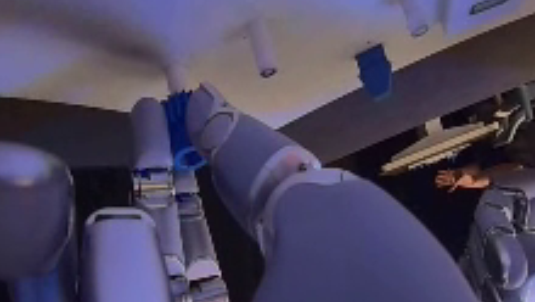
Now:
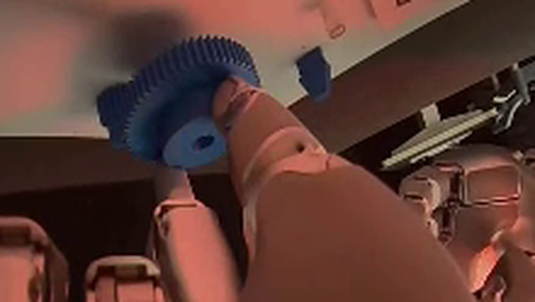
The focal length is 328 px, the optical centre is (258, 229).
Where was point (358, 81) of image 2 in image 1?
[401, 83]
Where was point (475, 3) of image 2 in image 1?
[523, 21]
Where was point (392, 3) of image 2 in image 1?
[466, 11]
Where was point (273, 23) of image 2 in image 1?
[353, 12]
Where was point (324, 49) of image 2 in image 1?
[386, 47]
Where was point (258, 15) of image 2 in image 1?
[344, 2]
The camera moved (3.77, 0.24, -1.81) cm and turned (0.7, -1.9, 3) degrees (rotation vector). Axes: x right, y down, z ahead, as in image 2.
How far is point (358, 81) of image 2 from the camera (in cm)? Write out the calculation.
Same point in image 1: (401, 83)
Lens distortion: too large to triangulate
Estimated depth ≈ 30.0 cm
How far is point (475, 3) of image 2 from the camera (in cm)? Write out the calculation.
Same point in image 1: (523, 21)
Lens distortion: too large to triangulate
Estimated depth ≈ 20.0 cm
